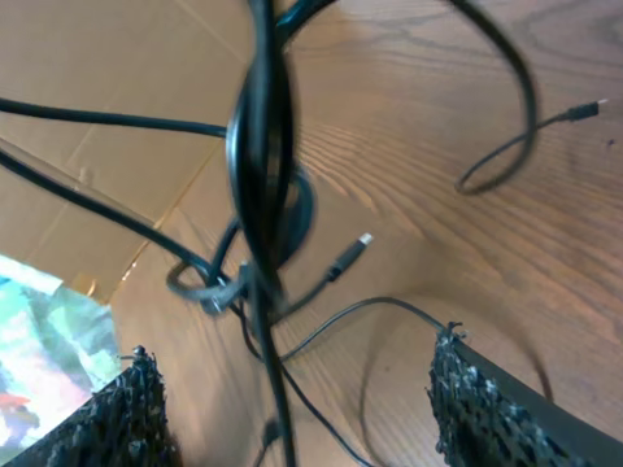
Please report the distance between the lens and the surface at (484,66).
465 mm
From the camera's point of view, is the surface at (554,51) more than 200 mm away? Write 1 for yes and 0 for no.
1
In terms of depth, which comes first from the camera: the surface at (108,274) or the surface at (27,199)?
The surface at (27,199)
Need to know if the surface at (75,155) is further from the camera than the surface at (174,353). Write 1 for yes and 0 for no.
1
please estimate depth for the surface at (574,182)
341 mm
